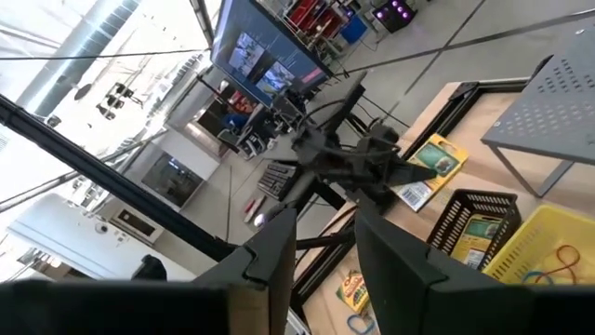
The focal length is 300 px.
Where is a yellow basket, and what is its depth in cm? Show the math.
Location: (554, 228)
Edges: (538, 207), (538, 271)
Span in pixels = 271 - 207 = 64 px
Real span ≈ 8.8 cm
Depth = focal length · real span / span in pixels = 300 · 8.8 / 64 = 41.2 cm
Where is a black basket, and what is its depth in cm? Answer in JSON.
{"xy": [493, 204], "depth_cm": 49.5}
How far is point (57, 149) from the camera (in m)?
0.615
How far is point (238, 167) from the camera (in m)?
5.129
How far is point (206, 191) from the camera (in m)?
5.048
